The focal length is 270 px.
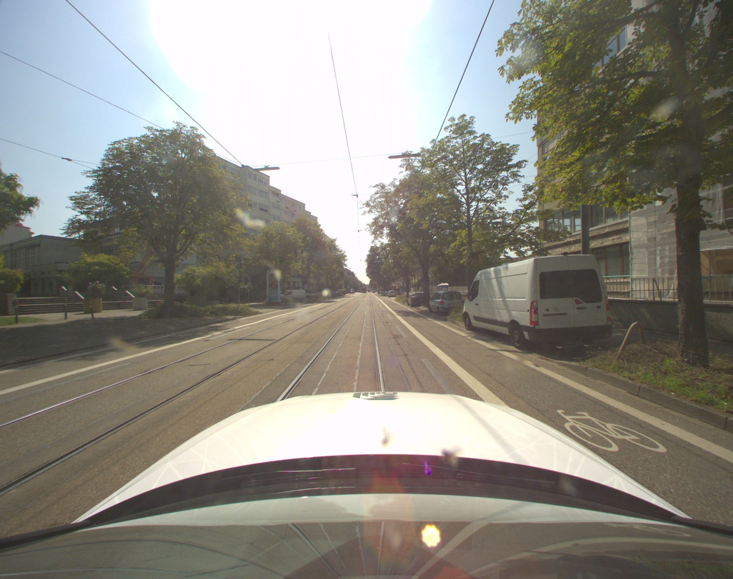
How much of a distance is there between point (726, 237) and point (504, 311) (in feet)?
51.4

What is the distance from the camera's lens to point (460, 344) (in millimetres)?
8032

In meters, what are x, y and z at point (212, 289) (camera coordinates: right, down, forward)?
(-16.64, 0.21, 28.67)

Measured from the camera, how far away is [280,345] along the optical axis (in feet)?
25.8

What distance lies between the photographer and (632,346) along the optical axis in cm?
518

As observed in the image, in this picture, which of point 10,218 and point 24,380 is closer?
point 24,380

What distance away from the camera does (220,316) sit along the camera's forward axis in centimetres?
1708

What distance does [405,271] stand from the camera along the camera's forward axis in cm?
3799

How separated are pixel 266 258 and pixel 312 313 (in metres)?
16.6

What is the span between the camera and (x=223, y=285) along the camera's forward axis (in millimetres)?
28787

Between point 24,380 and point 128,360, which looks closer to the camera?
point 24,380

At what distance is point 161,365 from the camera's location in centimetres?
583

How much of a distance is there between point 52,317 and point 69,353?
508 inches

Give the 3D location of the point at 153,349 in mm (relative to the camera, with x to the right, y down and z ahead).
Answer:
(-6035, 1674, 7605)

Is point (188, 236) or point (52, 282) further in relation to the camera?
point (52, 282)

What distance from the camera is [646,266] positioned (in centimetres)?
1636

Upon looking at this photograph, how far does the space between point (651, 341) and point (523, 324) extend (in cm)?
237

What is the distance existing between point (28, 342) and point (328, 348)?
31.1ft

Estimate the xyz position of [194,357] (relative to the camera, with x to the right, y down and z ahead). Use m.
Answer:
(-4.20, 1.62, 6.49)

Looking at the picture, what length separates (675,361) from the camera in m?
4.47

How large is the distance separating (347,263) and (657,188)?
70883 mm

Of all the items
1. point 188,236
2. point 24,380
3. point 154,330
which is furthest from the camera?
point 188,236

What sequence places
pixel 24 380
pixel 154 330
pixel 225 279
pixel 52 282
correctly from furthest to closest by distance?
pixel 52 282 > pixel 225 279 > pixel 154 330 > pixel 24 380
